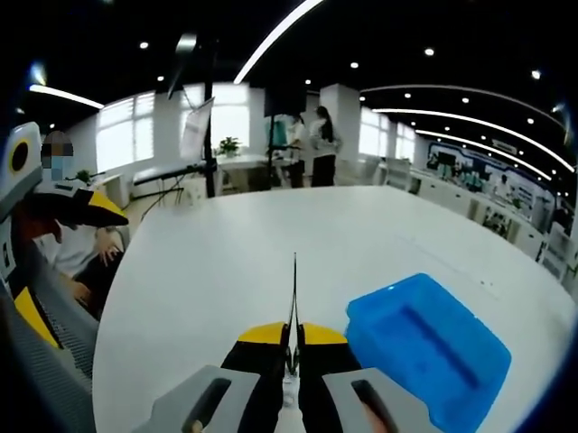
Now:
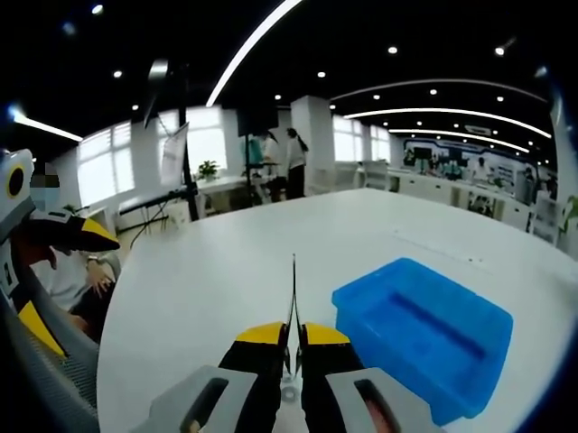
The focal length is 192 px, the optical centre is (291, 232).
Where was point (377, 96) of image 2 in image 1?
[408, 95]
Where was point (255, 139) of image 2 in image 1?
[281, 121]
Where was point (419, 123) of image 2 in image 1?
[447, 128]
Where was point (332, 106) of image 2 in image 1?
[362, 98]
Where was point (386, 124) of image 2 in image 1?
[413, 123]
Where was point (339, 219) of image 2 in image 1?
[358, 216]
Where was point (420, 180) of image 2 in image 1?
[441, 186]
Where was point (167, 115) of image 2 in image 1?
[192, 89]
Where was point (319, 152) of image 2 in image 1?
[343, 141]
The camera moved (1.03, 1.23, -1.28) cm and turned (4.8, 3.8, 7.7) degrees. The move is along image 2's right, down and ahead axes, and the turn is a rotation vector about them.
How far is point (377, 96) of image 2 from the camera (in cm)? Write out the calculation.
Match in image 1: (408, 95)
Lens distortion: too large to triangulate
Depth by eye ≈ 310.8 cm
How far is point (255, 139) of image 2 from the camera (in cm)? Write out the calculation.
Match in image 1: (281, 121)
Lens distortion: too large to triangulate
Depth by eye ≈ 161.9 cm
